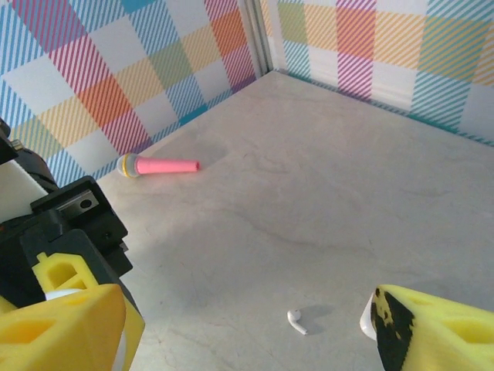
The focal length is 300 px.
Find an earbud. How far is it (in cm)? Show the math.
Pixel: (296, 321)
Opposite edges: (292, 310), (300, 332)
Apparent size = √((300 − 292)² + (332 − 310)²) = 23 px
True size ≈ 2.6 cm
Distance = focal length × true size / apparent size = 300 × 2.6 / 23 = 33.9 cm
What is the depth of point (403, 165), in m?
0.48
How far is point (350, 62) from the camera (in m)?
0.62
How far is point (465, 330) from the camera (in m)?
0.07
